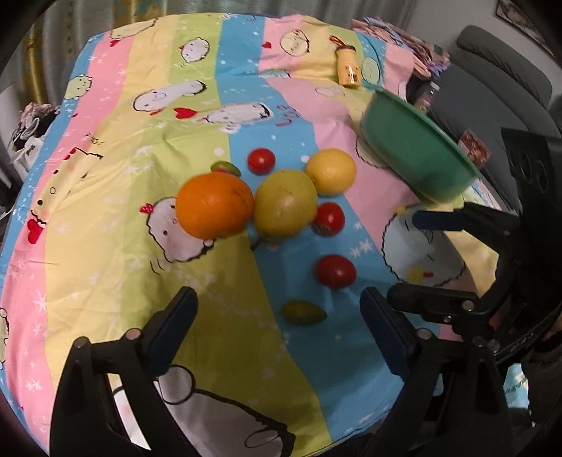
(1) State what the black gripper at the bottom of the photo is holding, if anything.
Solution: nothing
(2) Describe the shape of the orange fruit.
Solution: round, like a ball
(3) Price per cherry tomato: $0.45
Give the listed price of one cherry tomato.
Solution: $0.45
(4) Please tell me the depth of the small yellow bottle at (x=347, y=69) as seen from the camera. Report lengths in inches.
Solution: 18.5 in
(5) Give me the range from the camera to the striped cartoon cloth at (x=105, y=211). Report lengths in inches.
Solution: 6.5 in
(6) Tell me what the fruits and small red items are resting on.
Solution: They are resting on a striped cloth with cartoon prints.
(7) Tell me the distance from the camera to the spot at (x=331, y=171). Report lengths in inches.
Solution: 8.2 in
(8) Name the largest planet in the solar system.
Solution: Jupiter
